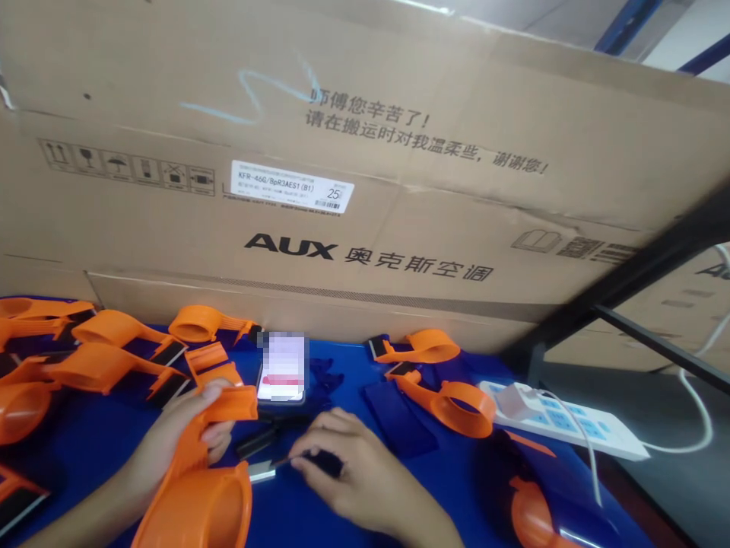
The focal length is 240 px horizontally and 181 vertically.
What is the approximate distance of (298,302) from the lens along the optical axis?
1.424 feet

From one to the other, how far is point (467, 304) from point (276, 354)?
0.38 m

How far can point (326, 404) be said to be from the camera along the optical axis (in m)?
0.37

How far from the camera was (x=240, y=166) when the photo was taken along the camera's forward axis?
24.9 centimetres

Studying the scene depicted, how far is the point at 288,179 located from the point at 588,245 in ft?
1.48

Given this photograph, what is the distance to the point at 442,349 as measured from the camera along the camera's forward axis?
524 millimetres

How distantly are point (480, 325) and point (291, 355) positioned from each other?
1.239ft

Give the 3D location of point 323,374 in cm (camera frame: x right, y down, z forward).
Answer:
(-7.5, 23.1, 42.4)

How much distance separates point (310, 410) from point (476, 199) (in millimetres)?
447

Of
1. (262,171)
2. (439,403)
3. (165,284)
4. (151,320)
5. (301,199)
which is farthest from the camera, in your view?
(151,320)

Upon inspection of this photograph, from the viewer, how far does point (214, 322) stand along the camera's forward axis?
395 millimetres

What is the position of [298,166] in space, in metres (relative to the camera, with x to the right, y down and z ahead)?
(-0.076, -0.162, 0.265)

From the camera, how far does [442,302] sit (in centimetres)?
48.2

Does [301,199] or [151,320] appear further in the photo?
[151,320]

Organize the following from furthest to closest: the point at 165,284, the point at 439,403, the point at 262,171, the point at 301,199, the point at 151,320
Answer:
the point at 151,320 > the point at 439,403 > the point at 165,284 > the point at 301,199 > the point at 262,171

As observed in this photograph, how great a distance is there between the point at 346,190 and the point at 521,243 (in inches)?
10.89

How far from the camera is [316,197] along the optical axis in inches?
11.60

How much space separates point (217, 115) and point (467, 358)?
66.5cm

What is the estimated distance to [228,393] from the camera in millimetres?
223

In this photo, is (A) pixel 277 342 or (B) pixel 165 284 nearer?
(B) pixel 165 284

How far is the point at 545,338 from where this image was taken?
565 mm

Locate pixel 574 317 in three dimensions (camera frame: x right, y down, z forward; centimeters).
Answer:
(36.5, 10.0, 52.0)
